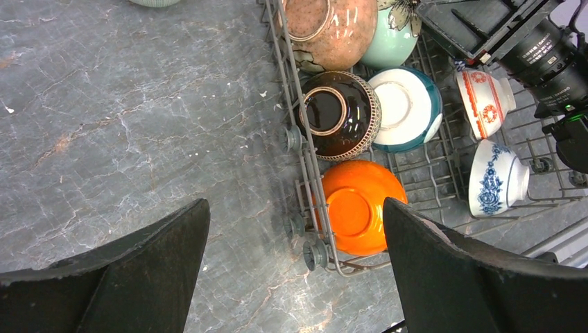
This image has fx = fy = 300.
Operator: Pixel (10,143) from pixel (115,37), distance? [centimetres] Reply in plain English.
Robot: roughly 15.5 centimeters
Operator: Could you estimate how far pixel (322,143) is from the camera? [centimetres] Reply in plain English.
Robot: Depth: 33.9 centimeters.
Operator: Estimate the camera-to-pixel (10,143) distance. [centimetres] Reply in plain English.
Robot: I'd say 29.7 centimeters.
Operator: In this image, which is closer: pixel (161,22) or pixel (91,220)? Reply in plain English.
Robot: Pixel (91,220) sits closer.
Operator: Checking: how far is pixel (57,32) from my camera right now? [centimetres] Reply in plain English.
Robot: It's 32.7 centimeters away.
